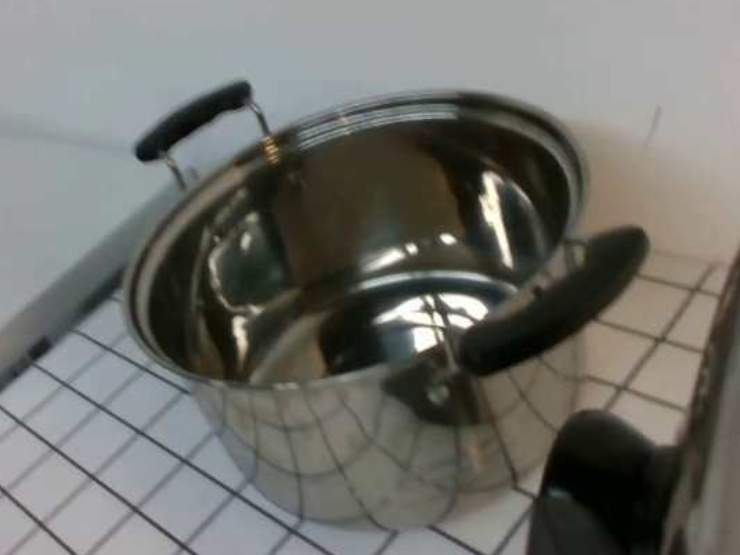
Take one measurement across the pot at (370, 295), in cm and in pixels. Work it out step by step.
Real size ~ 25.2 cm
Opposite edges: (364, 521), (399, 96)
Size in the image = sqrt((399 - 364)**2 + (521 - 96)**2) = 426 px
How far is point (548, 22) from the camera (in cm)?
46.0
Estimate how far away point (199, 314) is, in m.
0.49
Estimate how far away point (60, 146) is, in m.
0.94
